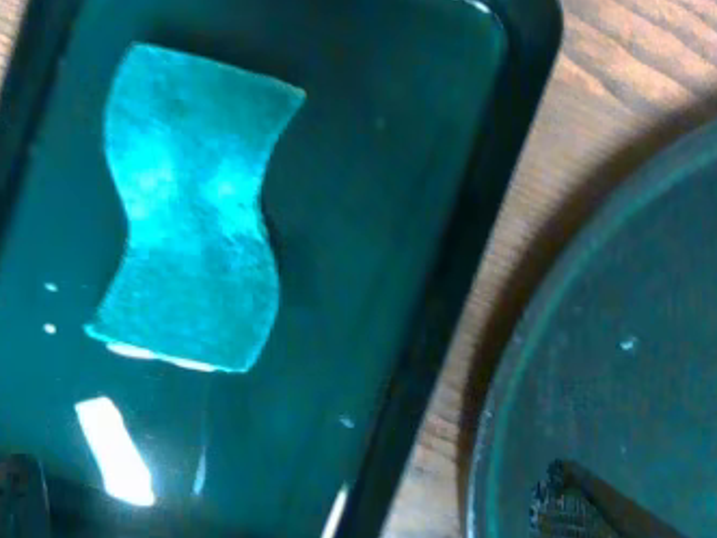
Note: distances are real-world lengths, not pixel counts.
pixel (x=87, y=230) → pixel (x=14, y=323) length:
0.049 m
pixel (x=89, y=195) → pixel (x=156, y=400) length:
0.090 m
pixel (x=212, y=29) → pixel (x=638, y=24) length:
0.184 m
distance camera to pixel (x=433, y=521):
0.324 m
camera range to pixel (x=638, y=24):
0.313 m
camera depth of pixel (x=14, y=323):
0.276 m
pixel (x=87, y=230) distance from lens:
0.277 m
